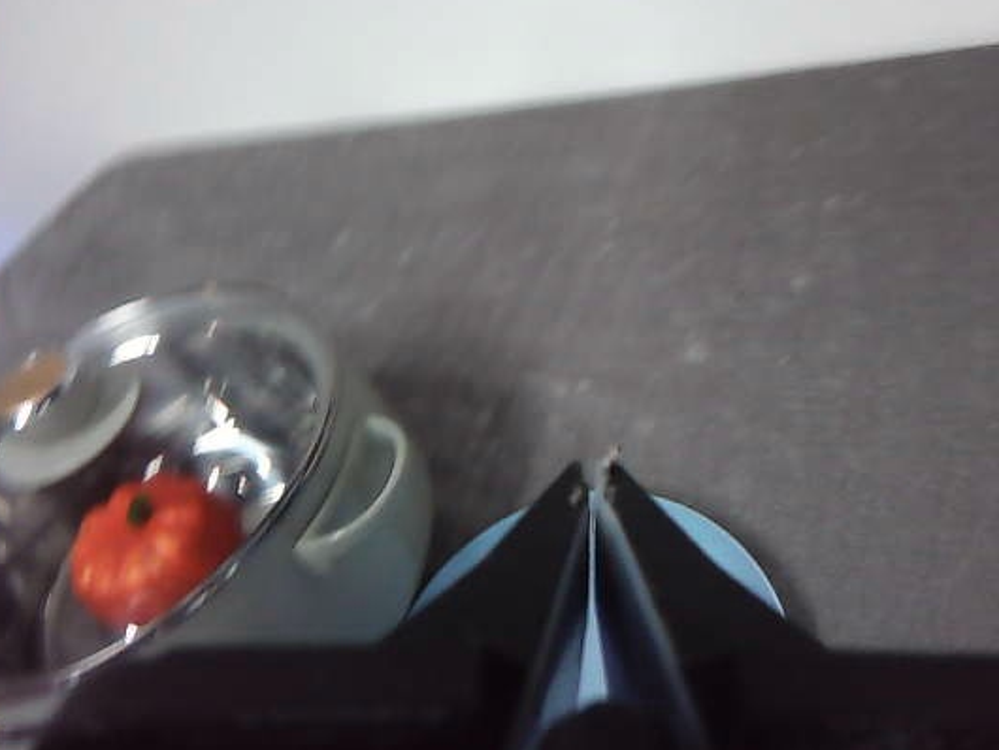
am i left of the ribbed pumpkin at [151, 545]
nope
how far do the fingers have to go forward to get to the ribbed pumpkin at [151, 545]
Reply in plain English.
The fingertips would draw level with the ribbed pumpkin at [151, 545] after a forward move of 22 cm.
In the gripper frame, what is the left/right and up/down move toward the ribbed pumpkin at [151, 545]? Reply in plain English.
Aligning the claw with the ribbed pumpkin at [151, 545] in the end effector's frame takes 21 cm to the left and 17 cm down.
